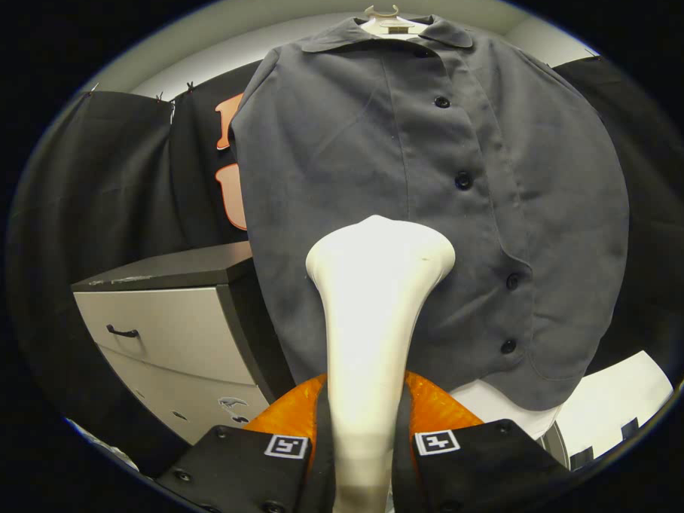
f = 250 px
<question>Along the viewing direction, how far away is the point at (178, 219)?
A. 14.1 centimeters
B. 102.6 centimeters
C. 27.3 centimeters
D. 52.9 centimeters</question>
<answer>B</answer>
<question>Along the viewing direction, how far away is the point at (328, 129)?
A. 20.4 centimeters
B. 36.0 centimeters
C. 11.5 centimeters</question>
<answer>A</answer>
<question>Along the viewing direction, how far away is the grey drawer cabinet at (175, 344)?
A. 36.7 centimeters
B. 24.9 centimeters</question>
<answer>B</answer>
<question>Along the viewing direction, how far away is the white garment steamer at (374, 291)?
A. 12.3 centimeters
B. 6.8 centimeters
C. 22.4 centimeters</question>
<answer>A</answer>
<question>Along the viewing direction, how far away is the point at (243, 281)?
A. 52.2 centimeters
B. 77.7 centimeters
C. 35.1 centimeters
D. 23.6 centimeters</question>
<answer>D</answer>
